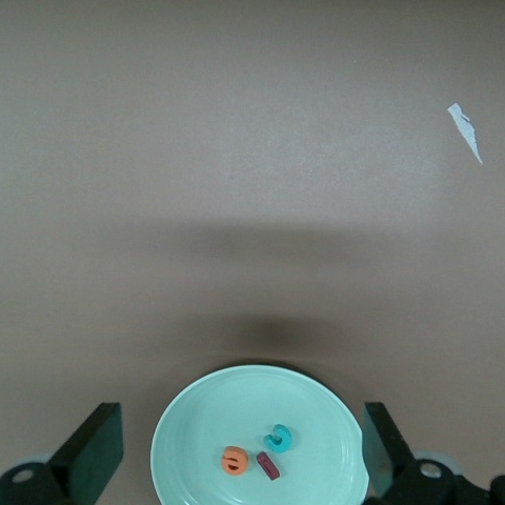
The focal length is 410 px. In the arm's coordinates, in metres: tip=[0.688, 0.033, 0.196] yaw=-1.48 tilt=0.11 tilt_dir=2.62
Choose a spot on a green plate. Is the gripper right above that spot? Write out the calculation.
Green plate: pixel (235, 405)
Where the gripper would land: (272, 285)
Error right in the image ≈ -0.036 m
Error up in the image ≈ -0.111 m
Image right, in the arm's axes = (cos(yaw), sin(yaw)) = (cos(-1.48), sin(-1.48)) = (0.091, -0.996)
Image up, in the arm's axes = (-sin(yaw), cos(yaw)) = (0.996, 0.091)
Move = error right * image right + error up * image up = -0.036 * (0.091, -0.996) + (-0.111) * (0.996, 0.091) = (-0.114, 0.026) m
Goal = tip + move = (0.688, 0.033) + (-0.114, 0.026) = (0.574, 0.059) m
Length of the move = sqrt((-0.114)^2 + 0.026^2) = 0.117 m
Lined up (within 0.02 m)? 0.117 >= 0.02, so no
